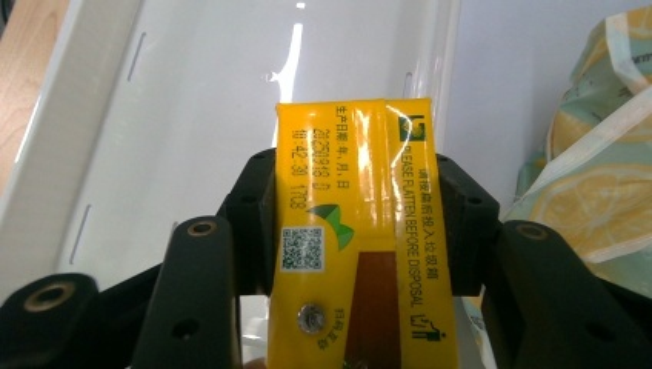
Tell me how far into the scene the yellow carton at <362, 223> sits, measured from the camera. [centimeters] 8.6 cm
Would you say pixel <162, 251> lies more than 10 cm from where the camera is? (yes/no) yes
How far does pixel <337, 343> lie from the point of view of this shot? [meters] 0.079 m
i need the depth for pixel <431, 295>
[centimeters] 8.1 cm
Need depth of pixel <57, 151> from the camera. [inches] 7.2 in
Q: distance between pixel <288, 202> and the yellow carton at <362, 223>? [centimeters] 2.1 cm
